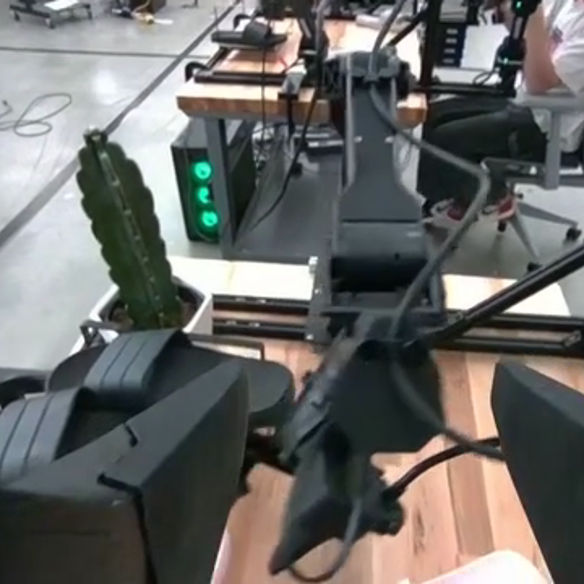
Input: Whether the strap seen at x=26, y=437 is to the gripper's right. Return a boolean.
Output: False
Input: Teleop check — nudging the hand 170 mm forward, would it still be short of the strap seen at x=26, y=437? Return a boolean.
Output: True
